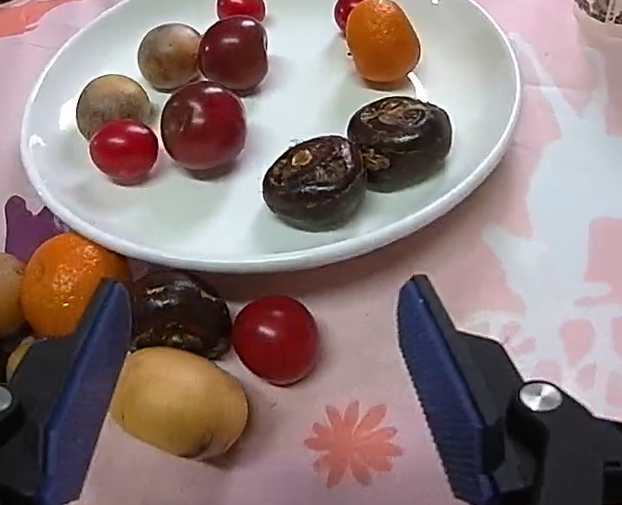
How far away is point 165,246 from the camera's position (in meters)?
0.235

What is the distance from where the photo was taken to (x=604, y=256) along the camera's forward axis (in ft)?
0.720

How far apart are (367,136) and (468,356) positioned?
0.157m

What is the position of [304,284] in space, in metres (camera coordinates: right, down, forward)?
(-0.003, 0.013, 0.233)

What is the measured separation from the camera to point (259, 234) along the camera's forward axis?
0.786 ft

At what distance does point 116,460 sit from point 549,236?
196mm

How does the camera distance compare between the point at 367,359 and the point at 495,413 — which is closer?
the point at 495,413

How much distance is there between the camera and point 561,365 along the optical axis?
0.197m

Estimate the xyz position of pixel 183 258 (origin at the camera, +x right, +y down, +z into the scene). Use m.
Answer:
(-0.045, 0.003, 0.196)

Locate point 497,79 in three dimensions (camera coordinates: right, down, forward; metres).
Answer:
(0.094, -0.083, 0.261)

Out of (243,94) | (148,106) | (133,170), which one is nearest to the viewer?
(133,170)

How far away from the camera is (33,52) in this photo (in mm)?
356

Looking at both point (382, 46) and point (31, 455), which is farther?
point (382, 46)

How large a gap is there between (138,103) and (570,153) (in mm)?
218

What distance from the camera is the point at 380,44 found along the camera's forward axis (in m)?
0.269

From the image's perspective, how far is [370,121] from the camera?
9.52 inches

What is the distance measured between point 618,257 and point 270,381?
15.2cm

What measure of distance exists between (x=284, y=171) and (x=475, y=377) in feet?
0.507

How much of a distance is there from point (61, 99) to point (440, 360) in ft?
0.874

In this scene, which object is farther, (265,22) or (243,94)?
(265,22)

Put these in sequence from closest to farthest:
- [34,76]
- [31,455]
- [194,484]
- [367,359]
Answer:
[31,455], [194,484], [367,359], [34,76]

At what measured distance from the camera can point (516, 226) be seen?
23.6 cm

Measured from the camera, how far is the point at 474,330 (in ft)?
0.696
